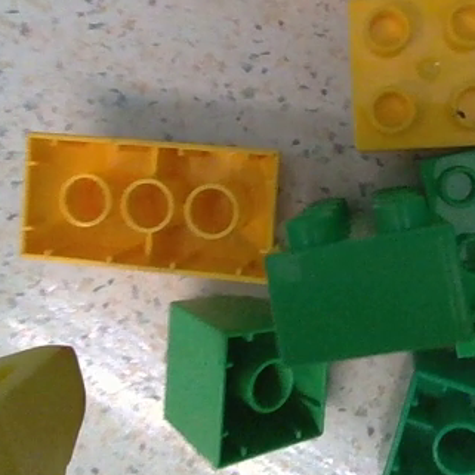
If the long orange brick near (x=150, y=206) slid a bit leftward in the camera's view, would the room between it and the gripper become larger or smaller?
Larger

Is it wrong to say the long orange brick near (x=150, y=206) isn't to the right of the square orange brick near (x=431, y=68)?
No

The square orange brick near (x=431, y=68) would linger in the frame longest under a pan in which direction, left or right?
Right

